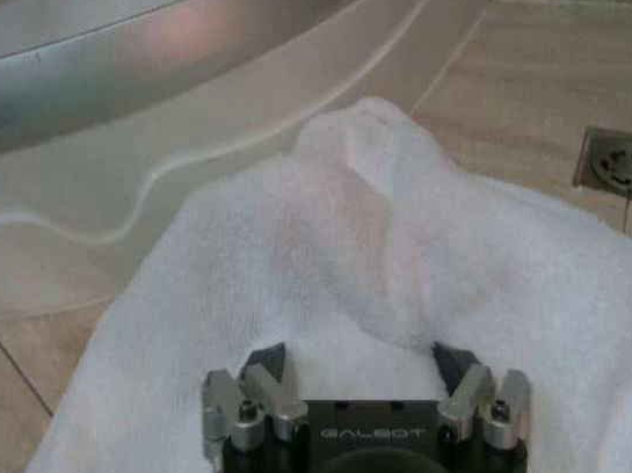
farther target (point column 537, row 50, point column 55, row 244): Point column 537, row 50
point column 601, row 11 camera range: 60.5 centimetres
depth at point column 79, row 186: 39.2 centimetres
